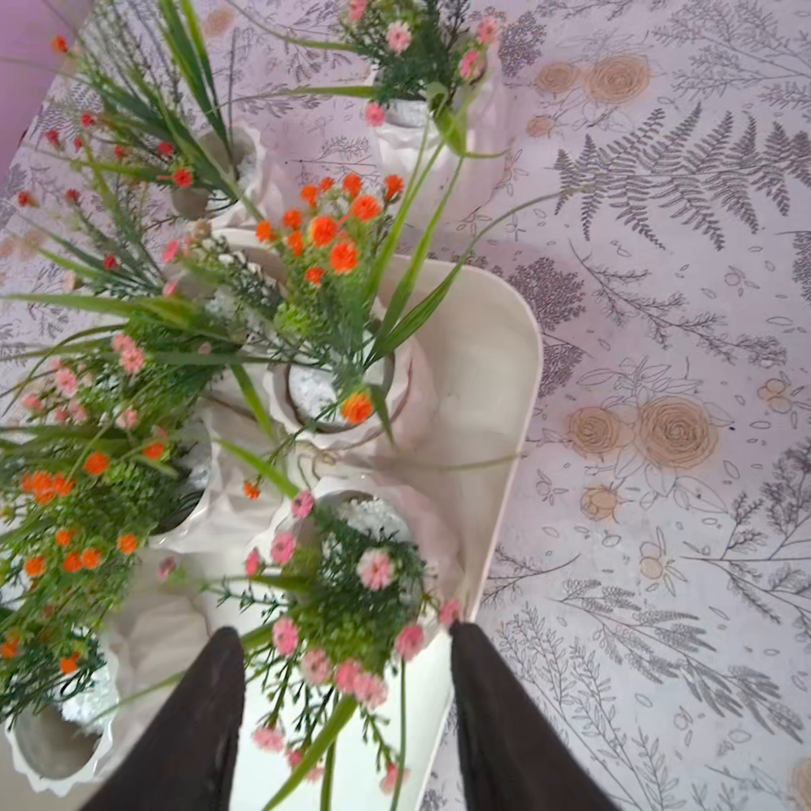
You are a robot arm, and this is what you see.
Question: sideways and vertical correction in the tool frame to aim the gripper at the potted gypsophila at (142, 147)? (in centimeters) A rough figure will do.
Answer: It's 12 centimeters left and 9 centimeters up in the gripper's frame.

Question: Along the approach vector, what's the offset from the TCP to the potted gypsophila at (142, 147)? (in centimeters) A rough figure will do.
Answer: The potted gypsophila at (142, 147) is 24 centimeters ahead.

